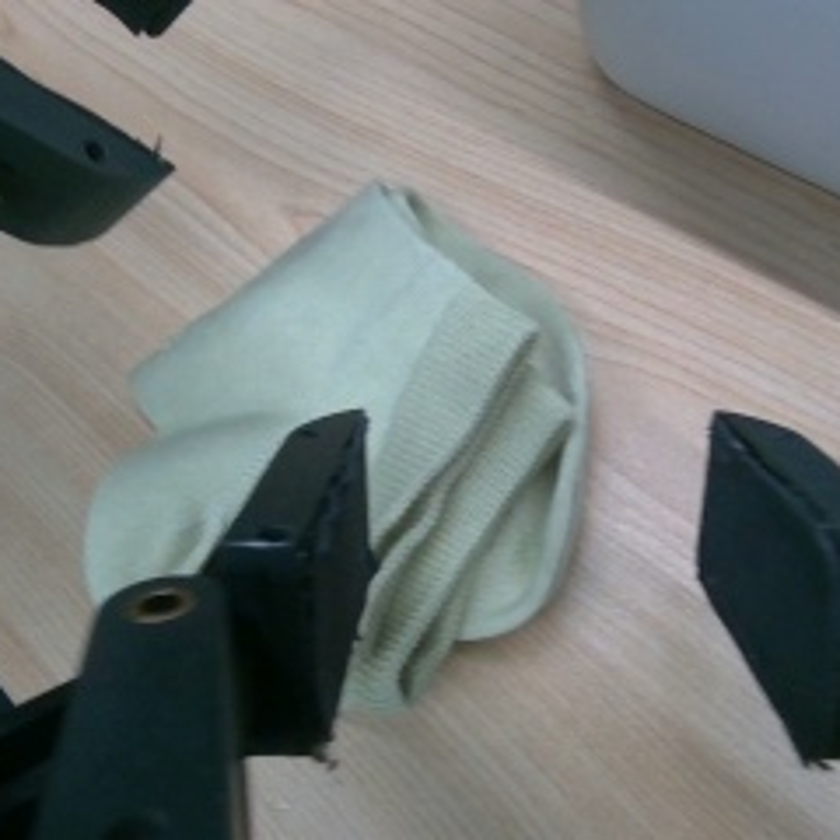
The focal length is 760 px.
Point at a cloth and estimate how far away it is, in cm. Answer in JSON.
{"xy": [393, 323], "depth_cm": 15.2}
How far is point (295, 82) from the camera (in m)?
0.220
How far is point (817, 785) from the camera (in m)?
0.131
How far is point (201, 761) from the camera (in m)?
0.052
